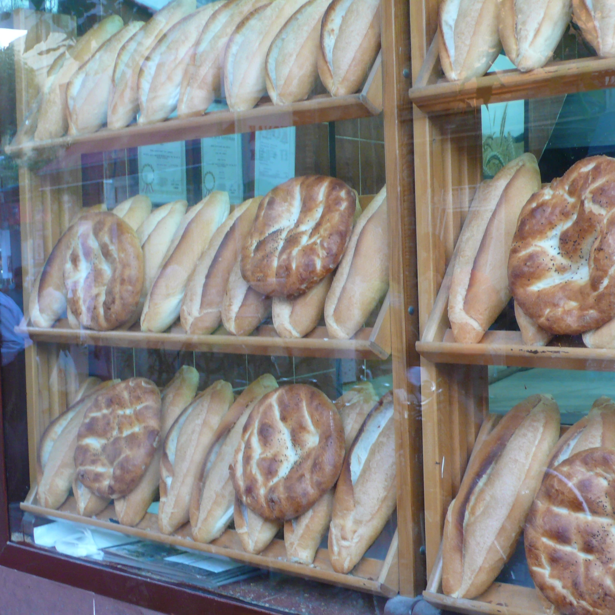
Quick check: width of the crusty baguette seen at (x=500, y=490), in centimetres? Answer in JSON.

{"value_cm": 11.7}

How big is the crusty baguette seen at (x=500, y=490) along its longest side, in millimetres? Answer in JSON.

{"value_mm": 356}

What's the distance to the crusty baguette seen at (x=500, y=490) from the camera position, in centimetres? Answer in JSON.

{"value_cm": 167.6}

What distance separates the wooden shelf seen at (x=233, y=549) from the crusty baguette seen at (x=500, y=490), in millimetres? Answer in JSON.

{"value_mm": 534}

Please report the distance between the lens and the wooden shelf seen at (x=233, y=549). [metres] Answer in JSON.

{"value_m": 1.884}

